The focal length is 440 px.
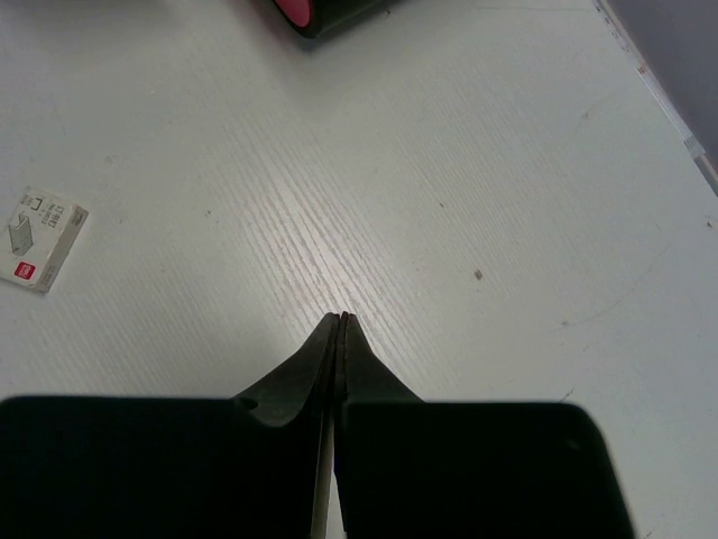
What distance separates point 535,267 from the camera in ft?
1.045

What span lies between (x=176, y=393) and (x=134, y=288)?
2.76 inches

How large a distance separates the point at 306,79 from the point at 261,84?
32 mm

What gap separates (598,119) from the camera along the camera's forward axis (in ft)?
1.142

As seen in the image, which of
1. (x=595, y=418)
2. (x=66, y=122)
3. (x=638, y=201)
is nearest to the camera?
(x=66, y=122)

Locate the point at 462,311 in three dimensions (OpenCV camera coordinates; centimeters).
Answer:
(7.1, 2.4, 30.4)

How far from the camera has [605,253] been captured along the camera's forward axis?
13.00 inches

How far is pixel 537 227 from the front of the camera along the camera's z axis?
0.324 m

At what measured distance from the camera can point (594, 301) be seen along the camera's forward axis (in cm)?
32.3

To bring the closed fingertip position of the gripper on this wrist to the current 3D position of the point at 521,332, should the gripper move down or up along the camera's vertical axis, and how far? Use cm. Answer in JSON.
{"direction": "down", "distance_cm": 2.3}

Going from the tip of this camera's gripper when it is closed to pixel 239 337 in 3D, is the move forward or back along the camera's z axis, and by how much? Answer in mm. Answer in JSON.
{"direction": "forward", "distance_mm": 127}

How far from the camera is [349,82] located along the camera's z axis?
31.5cm

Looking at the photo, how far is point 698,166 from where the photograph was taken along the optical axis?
359 mm

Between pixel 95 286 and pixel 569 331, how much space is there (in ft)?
1.044

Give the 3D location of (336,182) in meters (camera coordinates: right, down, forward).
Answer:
(-0.016, -0.064, 0.302)

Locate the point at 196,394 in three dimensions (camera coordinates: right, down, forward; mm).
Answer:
(-99, 72, 267)

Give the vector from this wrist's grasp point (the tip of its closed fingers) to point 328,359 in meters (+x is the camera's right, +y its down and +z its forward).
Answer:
(-0.001, 0.003, -0.047)

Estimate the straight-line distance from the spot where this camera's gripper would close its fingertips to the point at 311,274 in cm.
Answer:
14.4

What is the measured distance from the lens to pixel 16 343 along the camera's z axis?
0.834 feet

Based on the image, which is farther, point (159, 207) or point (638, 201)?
point (638, 201)

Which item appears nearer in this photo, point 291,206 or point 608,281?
point 291,206

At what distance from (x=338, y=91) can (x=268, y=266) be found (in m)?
0.136

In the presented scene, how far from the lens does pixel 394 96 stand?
0.320 meters

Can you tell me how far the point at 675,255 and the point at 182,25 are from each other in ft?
1.327

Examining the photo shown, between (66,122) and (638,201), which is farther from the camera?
(638,201)

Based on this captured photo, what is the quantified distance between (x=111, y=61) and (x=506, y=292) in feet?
1.019

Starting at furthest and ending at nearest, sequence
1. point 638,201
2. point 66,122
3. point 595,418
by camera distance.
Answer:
point 638,201 > point 595,418 > point 66,122
